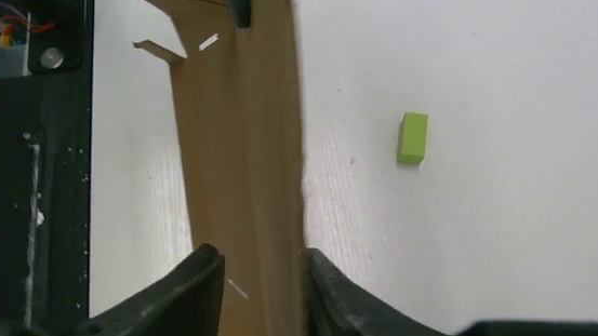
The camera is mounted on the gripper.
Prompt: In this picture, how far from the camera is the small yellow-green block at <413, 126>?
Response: 45.3 cm

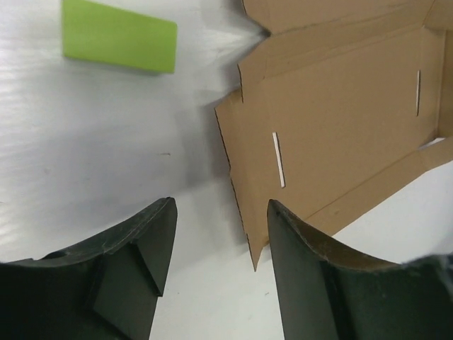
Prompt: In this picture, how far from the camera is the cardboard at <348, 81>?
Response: 24.0 cm

